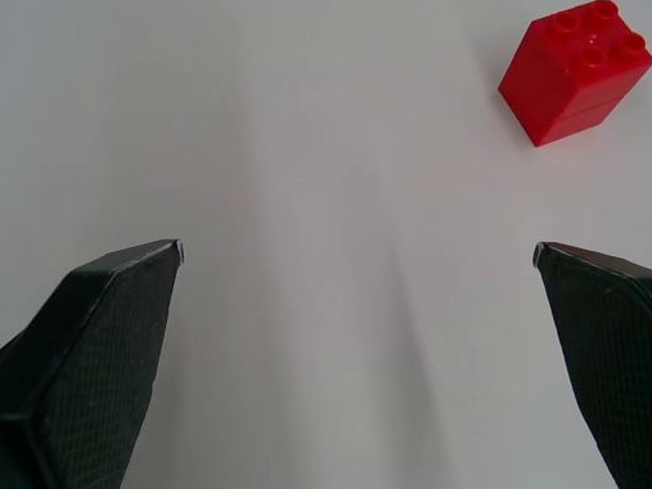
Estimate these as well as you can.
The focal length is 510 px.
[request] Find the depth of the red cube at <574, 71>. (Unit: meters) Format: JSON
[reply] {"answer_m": 0.164}
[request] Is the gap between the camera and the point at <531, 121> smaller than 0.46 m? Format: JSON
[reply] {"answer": true}
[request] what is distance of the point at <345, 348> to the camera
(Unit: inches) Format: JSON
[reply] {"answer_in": 6.3}
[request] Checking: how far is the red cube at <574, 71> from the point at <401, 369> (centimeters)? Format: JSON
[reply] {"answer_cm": 11.2}
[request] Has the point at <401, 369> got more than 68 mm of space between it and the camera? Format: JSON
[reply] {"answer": true}
